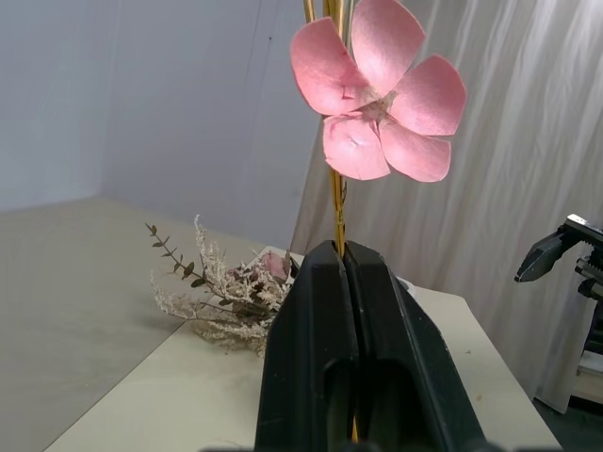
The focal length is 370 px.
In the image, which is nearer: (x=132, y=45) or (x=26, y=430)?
(x=26, y=430)

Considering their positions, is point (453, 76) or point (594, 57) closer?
point (453, 76)

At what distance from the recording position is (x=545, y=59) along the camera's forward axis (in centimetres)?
124.5

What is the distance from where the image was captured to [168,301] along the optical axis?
374mm

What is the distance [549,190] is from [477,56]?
0.535 meters

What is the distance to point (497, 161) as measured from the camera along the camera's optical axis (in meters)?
1.309

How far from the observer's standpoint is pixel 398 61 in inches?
3.89

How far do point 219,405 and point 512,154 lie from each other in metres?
1.350

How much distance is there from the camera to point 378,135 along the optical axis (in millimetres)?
101

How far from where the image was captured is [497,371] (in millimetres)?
462

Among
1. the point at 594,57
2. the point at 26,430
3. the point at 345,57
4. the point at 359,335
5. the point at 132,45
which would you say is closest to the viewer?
the point at 359,335

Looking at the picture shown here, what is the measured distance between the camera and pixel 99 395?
0.917ft

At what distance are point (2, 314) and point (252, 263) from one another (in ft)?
1.124

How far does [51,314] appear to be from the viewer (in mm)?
363

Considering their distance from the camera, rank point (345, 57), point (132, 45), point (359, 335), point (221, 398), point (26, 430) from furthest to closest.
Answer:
1. point (132, 45)
2. point (221, 398)
3. point (26, 430)
4. point (345, 57)
5. point (359, 335)

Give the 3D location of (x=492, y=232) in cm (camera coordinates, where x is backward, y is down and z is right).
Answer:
(-133.8, 1.7, 69.3)

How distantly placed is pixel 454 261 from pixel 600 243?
1.136m

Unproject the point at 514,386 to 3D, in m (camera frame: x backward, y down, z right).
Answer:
(-0.431, 0.188, 0.251)

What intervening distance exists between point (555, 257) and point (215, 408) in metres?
0.293

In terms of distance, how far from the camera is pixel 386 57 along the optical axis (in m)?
0.098

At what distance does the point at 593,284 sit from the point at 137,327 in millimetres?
411

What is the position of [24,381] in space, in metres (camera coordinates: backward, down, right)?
(-0.274, 0.116, -0.208)

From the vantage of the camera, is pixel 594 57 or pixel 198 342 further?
pixel 594 57
